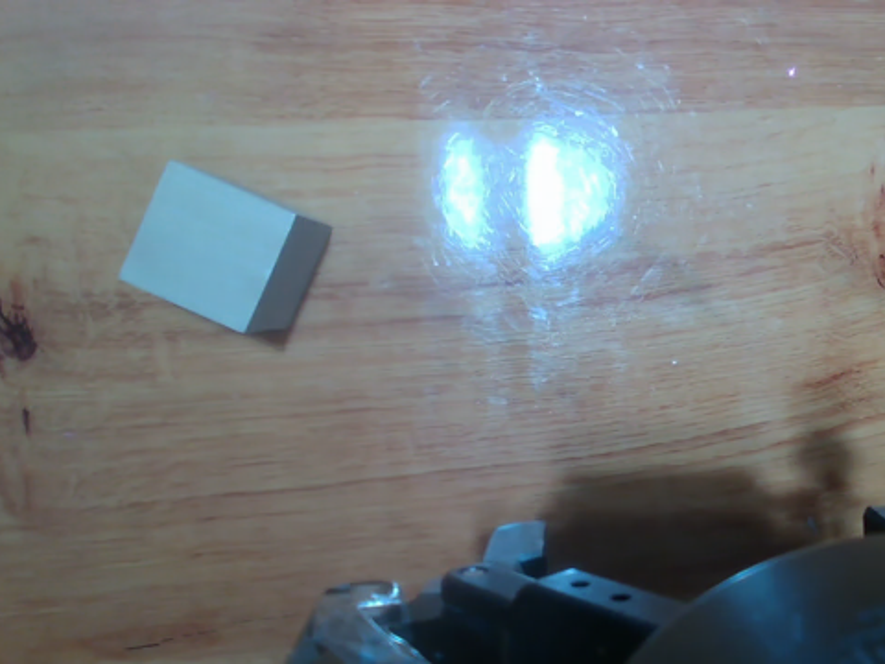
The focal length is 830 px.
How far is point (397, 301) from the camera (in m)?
0.425
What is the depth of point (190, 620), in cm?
42.9
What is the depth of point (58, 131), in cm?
42.3
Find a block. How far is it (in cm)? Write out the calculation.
Position in the image: (224, 255)
Edges: (145, 219), (307, 289)
Span in the image = sqrt((307 - 145)**2 + (289 - 219)**2) = 176 px
Physical span ~ 8.0 cm
Depth = focal length * physical span / span in the image = 830 * 8.0 / 176 = 37.7 cm
